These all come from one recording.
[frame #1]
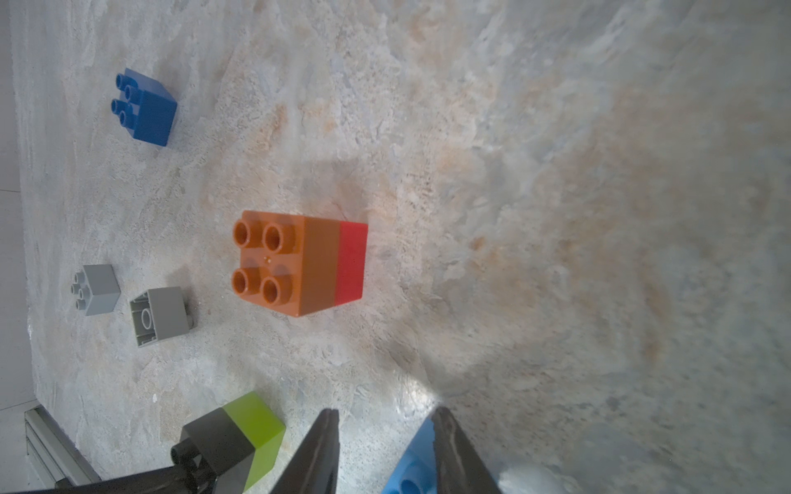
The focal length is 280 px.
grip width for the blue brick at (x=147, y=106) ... 4.2cm.
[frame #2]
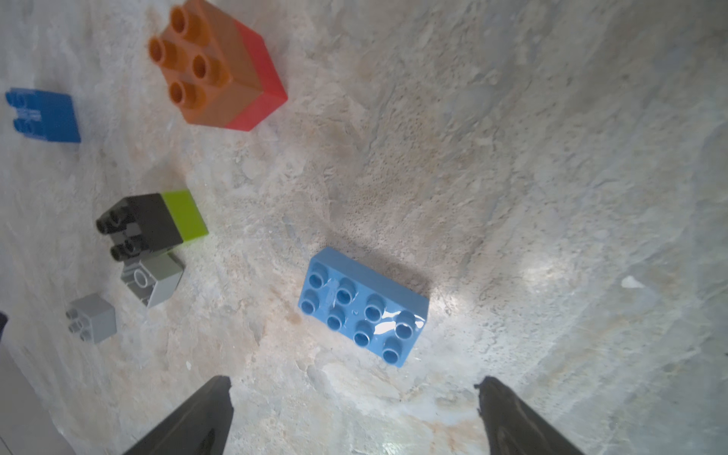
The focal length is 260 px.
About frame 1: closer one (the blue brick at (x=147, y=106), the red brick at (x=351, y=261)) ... The red brick.
